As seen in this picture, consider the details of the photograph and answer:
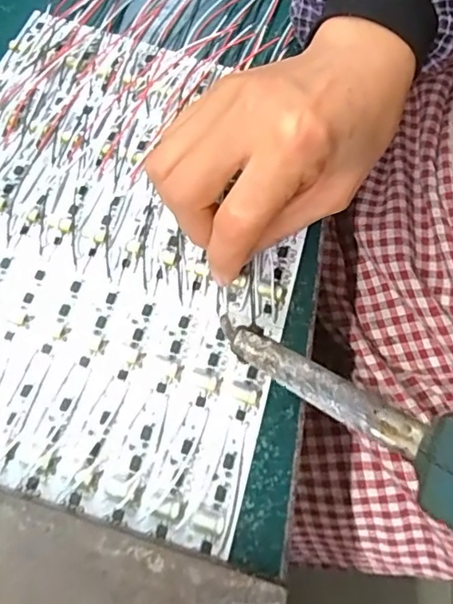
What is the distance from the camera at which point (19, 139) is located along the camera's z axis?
0.276 meters

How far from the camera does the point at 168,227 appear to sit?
27.2 cm

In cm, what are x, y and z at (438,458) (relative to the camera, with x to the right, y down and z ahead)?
(6.0, 3.9, 17.0)

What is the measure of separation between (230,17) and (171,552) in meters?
0.275

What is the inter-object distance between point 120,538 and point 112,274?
102 mm

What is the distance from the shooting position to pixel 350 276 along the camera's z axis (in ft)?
1.255

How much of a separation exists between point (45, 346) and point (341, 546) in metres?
0.252

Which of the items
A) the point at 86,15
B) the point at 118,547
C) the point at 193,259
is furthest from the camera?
the point at 86,15

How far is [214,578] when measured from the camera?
226 millimetres

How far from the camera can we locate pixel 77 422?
25.0 cm

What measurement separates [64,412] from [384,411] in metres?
0.133

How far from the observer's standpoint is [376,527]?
387mm

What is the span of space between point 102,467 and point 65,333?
5.6cm

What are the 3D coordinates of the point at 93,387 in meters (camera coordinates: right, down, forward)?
(-0.057, 0.030, 0.253)

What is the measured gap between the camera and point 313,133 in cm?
18.8

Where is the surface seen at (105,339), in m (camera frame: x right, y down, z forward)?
(-0.054, 0.011, 0.258)

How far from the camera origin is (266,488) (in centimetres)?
25.0

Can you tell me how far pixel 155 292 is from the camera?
0.264m

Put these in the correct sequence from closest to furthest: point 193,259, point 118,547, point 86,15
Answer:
point 118,547, point 193,259, point 86,15

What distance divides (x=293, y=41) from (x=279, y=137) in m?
0.148

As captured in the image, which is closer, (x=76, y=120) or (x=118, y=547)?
(x=118, y=547)

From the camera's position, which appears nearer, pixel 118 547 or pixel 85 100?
pixel 118 547
